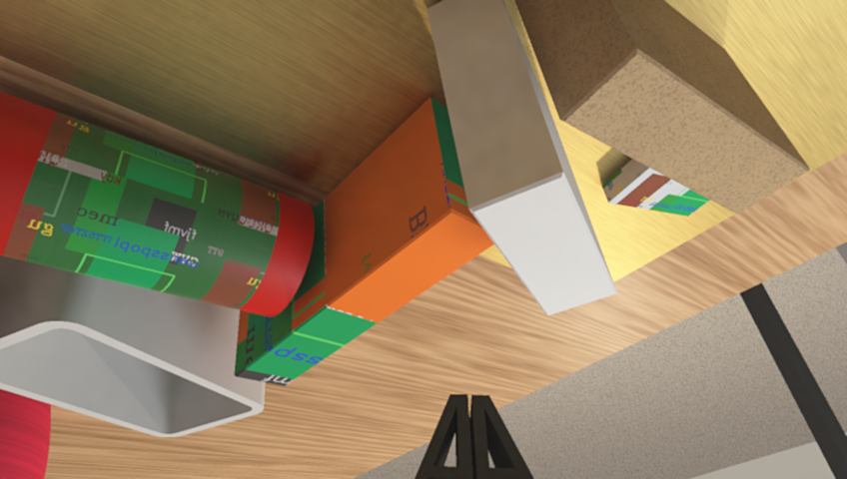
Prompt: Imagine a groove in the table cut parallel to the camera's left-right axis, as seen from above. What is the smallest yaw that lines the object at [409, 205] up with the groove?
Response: 48 deg

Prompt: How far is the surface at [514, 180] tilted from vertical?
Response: 0 deg

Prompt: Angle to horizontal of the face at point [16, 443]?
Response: 85 deg

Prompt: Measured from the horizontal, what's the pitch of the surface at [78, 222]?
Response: 35 deg

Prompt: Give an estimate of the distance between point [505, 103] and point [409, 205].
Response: 6.4 centimeters

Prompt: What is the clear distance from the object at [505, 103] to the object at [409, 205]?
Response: 0.5 centimeters

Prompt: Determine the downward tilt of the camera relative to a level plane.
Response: 36 deg

